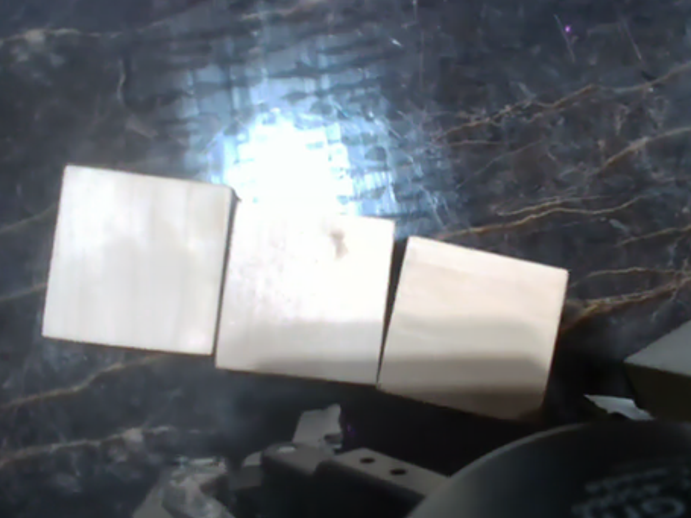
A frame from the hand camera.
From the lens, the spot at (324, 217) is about 0.21 metres away.
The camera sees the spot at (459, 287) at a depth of 0.21 metres.
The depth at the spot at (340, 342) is 0.20 metres.
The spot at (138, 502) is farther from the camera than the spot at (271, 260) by 0.04 metres.
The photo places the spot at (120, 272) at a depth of 0.20 metres.
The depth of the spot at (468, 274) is 0.21 metres.
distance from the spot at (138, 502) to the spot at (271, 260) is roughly 0.11 metres
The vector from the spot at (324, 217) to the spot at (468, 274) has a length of 0.05 metres.
